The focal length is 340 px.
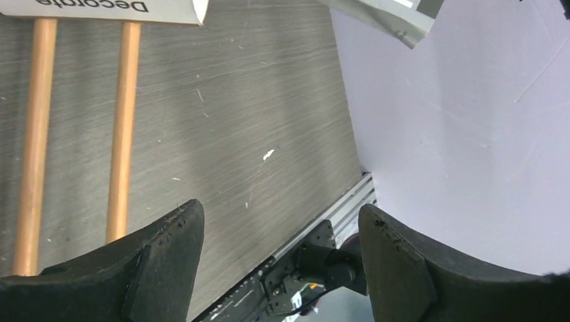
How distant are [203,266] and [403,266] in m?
0.39

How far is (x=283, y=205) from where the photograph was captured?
56.8cm

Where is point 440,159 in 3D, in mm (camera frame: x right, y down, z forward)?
(321, -4, 696)

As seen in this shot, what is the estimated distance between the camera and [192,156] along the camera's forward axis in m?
0.43

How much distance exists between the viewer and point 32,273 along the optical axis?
0.27 metres

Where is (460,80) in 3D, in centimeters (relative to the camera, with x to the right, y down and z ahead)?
(32.5, -15.0, 62.2)

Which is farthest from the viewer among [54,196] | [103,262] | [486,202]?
[486,202]

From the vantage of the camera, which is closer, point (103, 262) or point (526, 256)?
point (103, 262)

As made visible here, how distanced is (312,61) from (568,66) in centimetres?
41.2

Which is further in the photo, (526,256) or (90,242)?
(526,256)

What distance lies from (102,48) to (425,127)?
58.8cm

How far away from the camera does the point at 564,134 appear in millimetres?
557

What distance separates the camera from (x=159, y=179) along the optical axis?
1.306ft

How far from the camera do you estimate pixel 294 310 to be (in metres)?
0.57

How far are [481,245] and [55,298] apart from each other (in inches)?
31.95

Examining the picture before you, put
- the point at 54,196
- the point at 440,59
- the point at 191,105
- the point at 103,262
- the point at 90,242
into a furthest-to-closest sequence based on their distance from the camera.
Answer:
the point at 440,59, the point at 191,105, the point at 90,242, the point at 54,196, the point at 103,262

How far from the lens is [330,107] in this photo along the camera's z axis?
686mm

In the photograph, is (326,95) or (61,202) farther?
(326,95)

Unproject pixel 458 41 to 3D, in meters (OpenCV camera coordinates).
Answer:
(0.310, -0.215, 0.601)

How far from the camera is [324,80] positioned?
0.67m

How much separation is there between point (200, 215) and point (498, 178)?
66.9cm

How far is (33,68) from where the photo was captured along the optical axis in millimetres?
277

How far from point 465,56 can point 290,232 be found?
0.44 m
